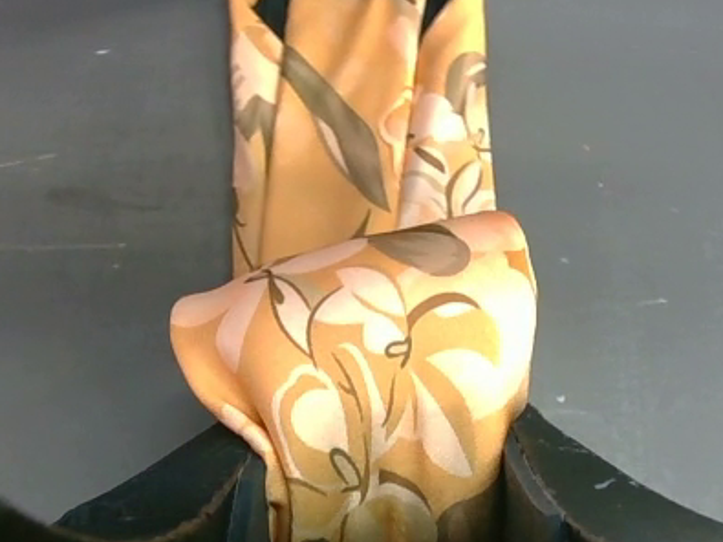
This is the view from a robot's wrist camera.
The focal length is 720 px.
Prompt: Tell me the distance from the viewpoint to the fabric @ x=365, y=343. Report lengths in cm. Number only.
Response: 9.2

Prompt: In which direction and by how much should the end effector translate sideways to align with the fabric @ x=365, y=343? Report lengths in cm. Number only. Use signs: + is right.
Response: -0.3

